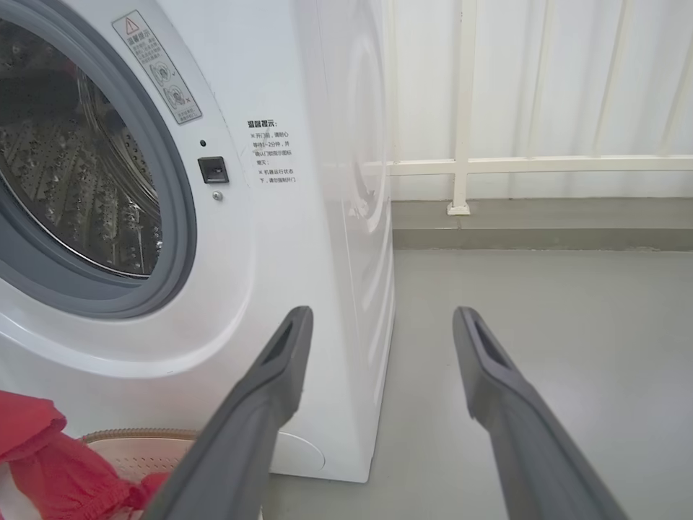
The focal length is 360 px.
farther object (the slanted warning sticker at [157, 64] | the white railing at [559, 164]) = The white railing
the spot at [453, 235] distance to camera = 112.9 centimeters
further back: the spot at [424, 103] or the spot at [245, 169] = The spot at [424, 103]
the white railing at [559, 164] ↔ the slanted warning sticker at [157, 64] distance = 115.7 centimeters
Euclidean distance the spot at [491, 44] to the spot at [245, 169] = 110.5 centimeters
range to the spot at [253, 258] = 33.9 centimeters
